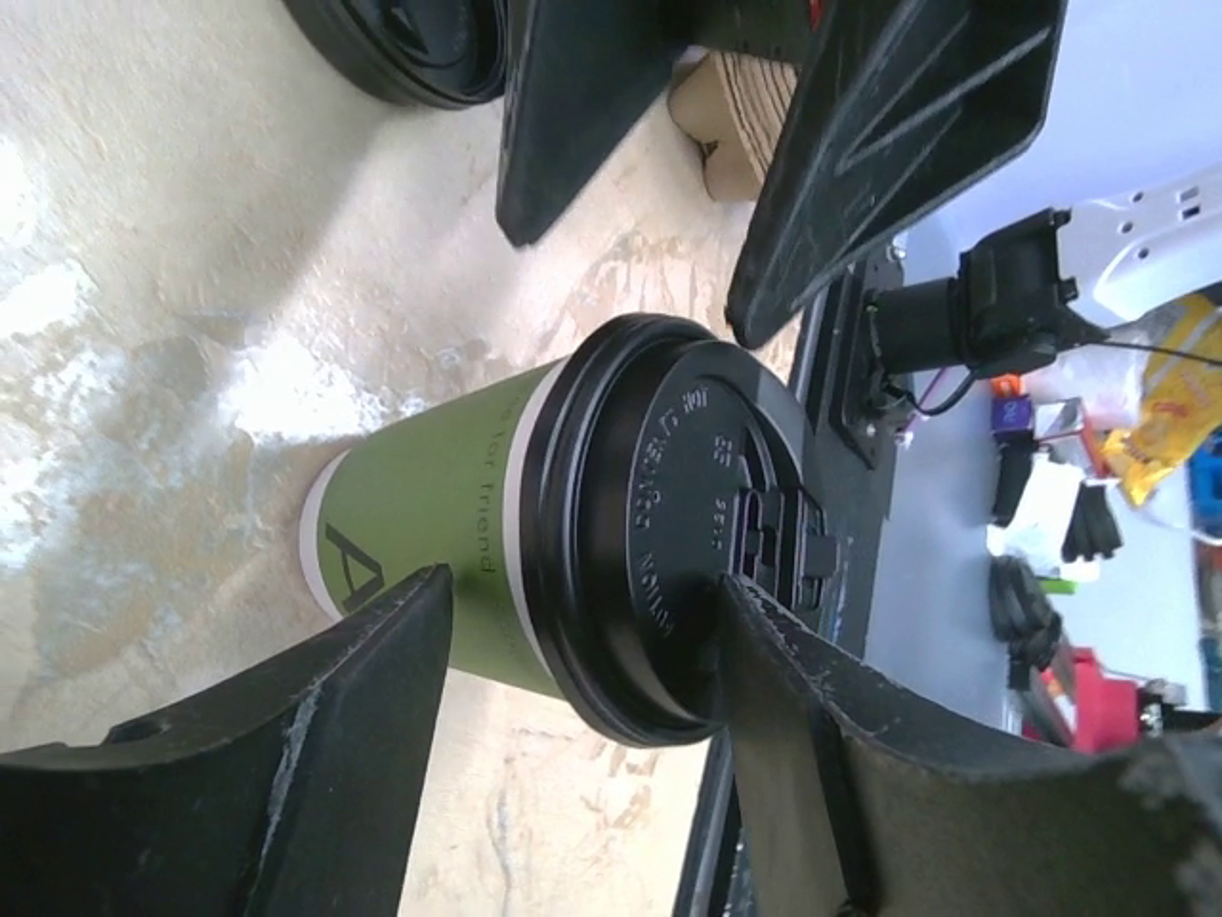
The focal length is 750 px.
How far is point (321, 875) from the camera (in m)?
0.084
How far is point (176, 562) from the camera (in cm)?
18.0
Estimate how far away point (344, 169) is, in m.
0.225
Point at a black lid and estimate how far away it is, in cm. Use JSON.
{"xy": [669, 444], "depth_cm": 13.7}
